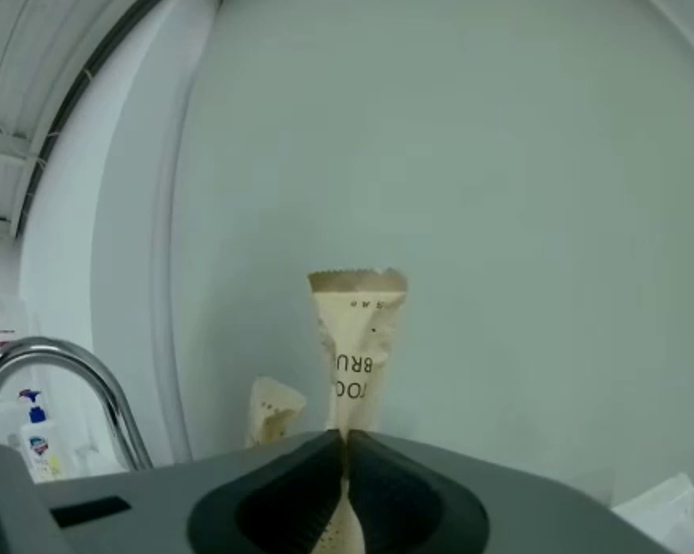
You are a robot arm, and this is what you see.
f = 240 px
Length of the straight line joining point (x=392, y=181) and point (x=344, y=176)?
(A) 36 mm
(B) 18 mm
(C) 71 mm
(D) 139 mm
C
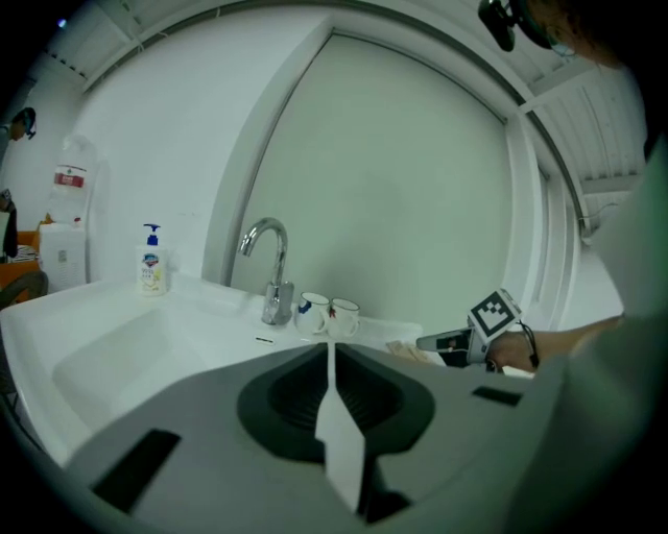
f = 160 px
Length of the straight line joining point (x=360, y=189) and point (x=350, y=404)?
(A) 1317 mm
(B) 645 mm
B
